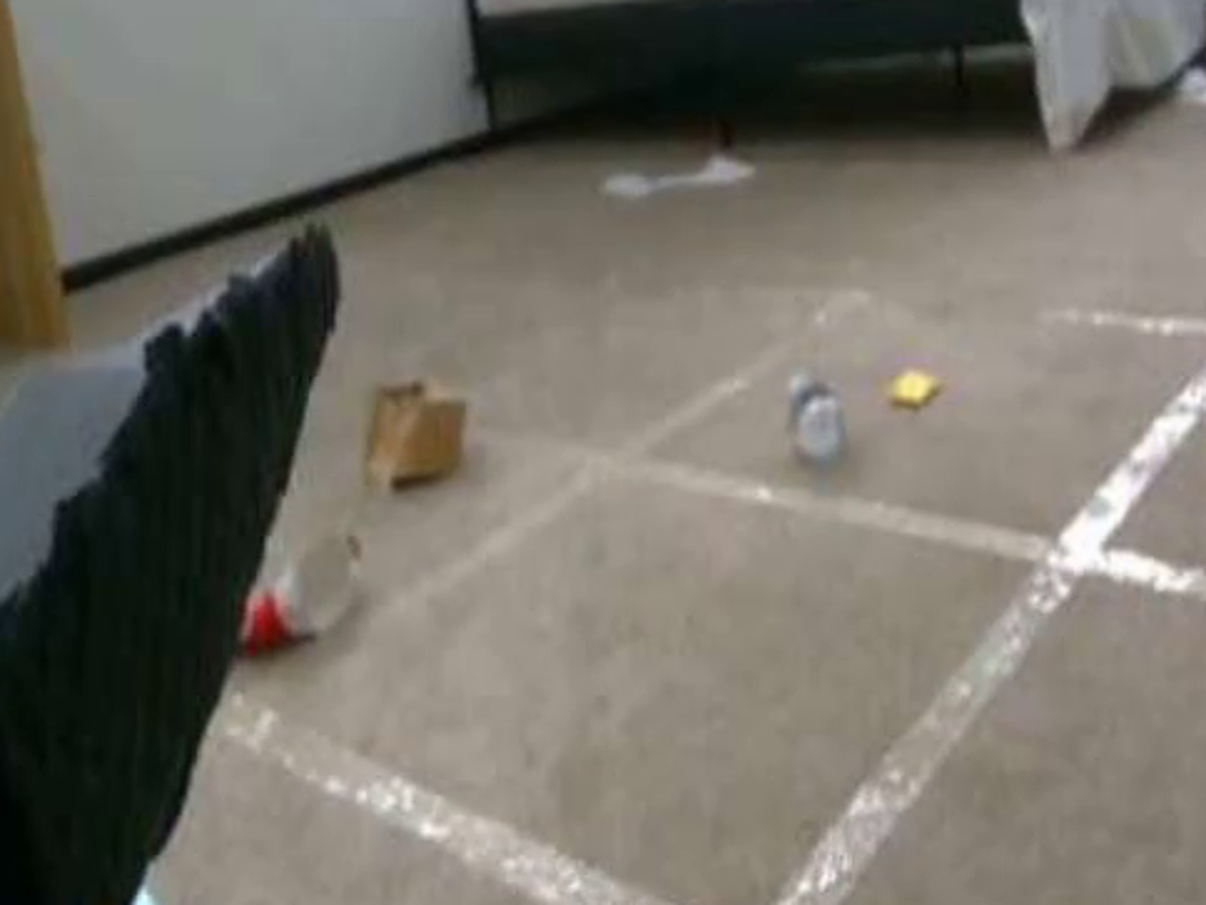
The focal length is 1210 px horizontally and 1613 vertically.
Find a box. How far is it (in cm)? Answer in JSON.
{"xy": [412, 432], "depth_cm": 157.2}
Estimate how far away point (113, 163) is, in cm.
300.1
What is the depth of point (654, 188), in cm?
305.5
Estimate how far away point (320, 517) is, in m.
1.536
